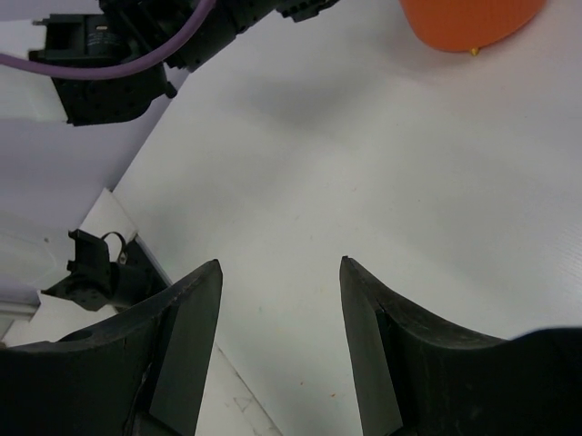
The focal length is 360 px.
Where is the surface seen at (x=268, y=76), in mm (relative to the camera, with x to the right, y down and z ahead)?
(-38, -228, 568)

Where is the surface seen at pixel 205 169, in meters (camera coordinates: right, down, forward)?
(-0.141, -0.083, 0.580)

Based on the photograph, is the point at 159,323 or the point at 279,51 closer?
the point at 159,323

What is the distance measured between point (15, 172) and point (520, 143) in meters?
0.762

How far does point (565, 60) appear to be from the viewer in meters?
0.335

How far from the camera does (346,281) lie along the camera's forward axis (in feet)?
0.437

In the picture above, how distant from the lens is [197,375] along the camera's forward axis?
0.111 m

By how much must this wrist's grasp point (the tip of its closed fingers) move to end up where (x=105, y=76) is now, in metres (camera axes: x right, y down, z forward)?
(-0.125, -0.119, 0.098)

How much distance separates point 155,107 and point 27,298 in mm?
475

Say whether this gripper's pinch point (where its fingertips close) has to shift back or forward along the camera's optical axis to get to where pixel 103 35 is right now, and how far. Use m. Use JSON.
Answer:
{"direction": "forward", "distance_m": 0.104}

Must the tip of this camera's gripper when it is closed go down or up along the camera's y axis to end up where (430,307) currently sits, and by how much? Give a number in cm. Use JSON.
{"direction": "down", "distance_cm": 6.1}

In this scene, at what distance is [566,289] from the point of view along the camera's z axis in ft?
0.919

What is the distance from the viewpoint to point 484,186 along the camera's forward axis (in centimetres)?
33.8

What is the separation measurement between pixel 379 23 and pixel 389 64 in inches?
3.01

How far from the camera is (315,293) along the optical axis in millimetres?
400

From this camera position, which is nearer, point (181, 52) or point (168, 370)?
point (168, 370)

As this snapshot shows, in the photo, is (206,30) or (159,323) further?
(206,30)

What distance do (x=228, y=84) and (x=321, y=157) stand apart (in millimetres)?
269

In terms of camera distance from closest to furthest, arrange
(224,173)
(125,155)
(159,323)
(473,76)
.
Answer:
(159,323) < (473,76) < (224,173) < (125,155)

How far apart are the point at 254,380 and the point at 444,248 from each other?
0.828 ft

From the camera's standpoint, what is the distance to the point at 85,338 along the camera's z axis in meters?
0.071

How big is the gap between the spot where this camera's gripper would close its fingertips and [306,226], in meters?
0.288

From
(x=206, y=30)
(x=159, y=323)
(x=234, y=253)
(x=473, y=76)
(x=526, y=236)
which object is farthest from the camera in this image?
(x=234, y=253)

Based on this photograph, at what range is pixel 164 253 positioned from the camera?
1.863ft

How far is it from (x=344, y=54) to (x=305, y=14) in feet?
0.674

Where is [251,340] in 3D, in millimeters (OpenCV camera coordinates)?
(-49, 142, 427)

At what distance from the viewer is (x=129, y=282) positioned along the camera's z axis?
0.516 metres
